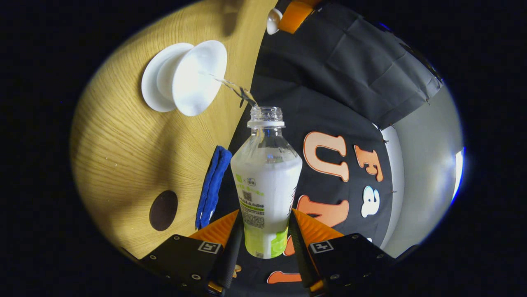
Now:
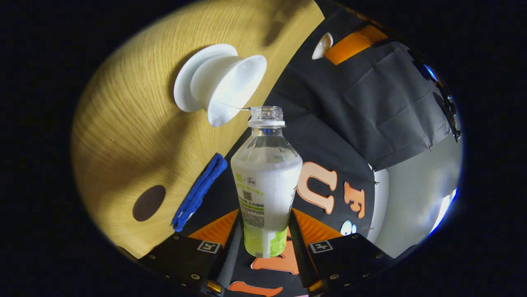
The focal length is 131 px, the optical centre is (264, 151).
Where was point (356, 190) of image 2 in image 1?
[368, 152]
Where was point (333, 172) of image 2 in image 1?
[340, 137]
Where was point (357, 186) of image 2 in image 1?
[368, 147]
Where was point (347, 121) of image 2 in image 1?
[338, 85]
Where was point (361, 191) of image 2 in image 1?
[373, 152]
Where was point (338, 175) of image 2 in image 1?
[345, 140]
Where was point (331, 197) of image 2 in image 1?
[344, 163]
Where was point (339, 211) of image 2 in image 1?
[356, 177]
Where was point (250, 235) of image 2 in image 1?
moved
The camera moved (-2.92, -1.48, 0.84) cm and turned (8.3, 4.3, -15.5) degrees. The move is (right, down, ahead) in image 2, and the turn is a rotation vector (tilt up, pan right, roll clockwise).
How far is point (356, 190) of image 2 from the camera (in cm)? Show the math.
Match in image 1: (368, 152)
Lens distortion: too large to triangulate
Estimated depth ≈ 81.8 cm
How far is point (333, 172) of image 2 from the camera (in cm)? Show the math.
Match in image 1: (340, 137)
Lens distortion: too large to triangulate
Estimated depth ≈ 78.6 cm
